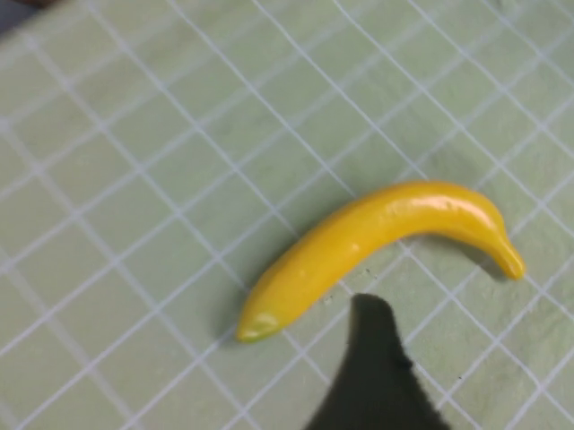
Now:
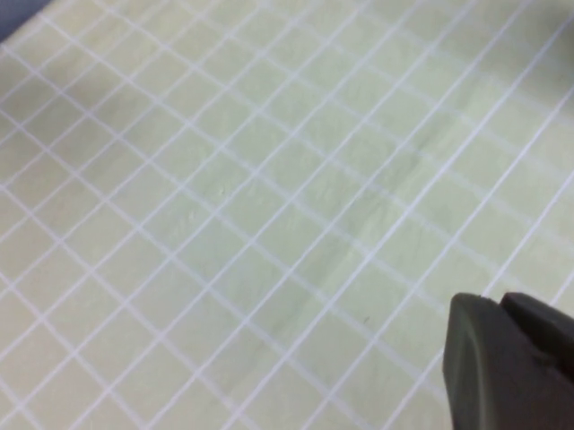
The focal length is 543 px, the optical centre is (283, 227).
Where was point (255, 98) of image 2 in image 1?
[409, 145]
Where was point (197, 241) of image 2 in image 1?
[334, 335]
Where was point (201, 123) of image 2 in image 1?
[340, 168]
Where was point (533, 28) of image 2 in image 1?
out of view
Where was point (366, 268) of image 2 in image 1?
[536, 403]
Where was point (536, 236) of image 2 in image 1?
out of view
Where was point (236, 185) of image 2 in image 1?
[383, 265]
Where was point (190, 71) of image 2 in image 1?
[328, 90]
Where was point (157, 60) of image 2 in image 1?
[285, 65]
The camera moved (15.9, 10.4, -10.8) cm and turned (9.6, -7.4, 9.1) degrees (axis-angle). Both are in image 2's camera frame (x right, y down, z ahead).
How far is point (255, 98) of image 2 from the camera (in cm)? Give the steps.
Match in image 1: (409, 145)
Lens distortion: small
Without the rotation = (409, 145) rotated by (-9.6, 7.4, -9.1) degrees = (475, 210)
Parallax in x = 475 - 255 = 220 px
Pixels from centre = 475 - 283 = 192 px
Depth = (focal length * move right - pixels from centre * move ahead) / parallax = (543 * 15.9 - 192 * (-10.8)) / 220 = (8633.7 - (-2073.6)) / 220 = 10707.3 / 220 = 48.7 cm
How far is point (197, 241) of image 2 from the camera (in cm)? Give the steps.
Match in image 1: (334, 335)
Lens distortion: small
Without the rotation = (334, 335) rotated by (-9.6, 7.4, -9.1) degrees = (436, 421)
Parallax in x = 436 - 197 = 239 px
Pixels from centre = 436 - 283 = 153 px
Depth = (focal length * move right - pixels from centre * move ahead) / parallax = (543 * 15.9 - 153 * (-10.8)) / 239 = (8633.7 - (-1652.4)) / 239 = 10286.1 / 239 = 43.0 cm
